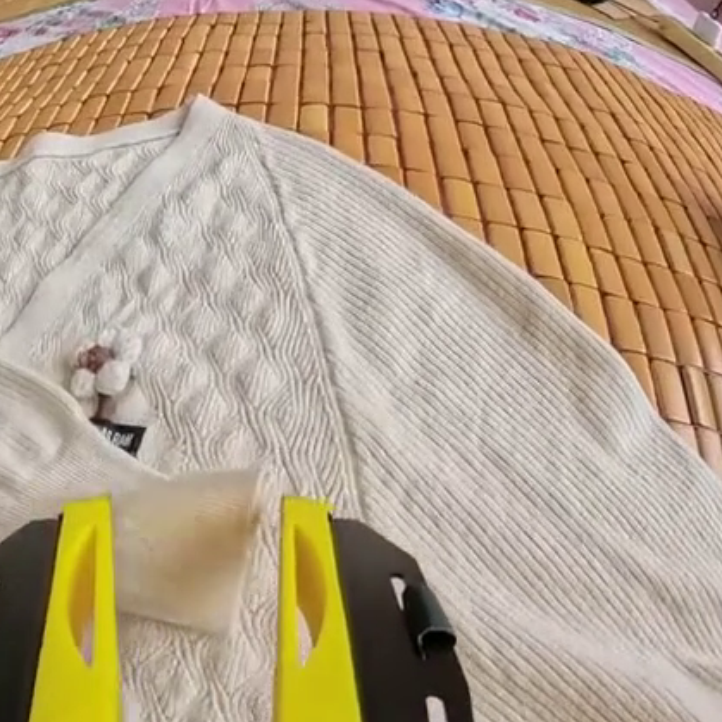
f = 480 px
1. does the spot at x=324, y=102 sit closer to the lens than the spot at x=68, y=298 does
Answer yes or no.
No
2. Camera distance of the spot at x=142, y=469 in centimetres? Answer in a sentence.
From where the picture was taken, the spot at x=142, y=469 is about 18.6 cm away.
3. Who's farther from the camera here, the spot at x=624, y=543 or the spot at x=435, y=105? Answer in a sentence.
Of the spot at x=624, y=543 and the spot at x=435, y=105, the more distant from the viewpoint is the spot at x=435, y=105.
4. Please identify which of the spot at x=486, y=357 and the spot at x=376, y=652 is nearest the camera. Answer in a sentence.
Of the spot at x=376, y=652 and the spot at x=486, y=357, the one nearer the lens is the spot at x=376, y=652.
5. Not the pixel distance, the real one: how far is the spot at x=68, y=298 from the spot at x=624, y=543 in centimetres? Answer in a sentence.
Taking depth into account, the spot at x=68, y=298 and the spot at x=624, y=543 are 30.6 cm apart.
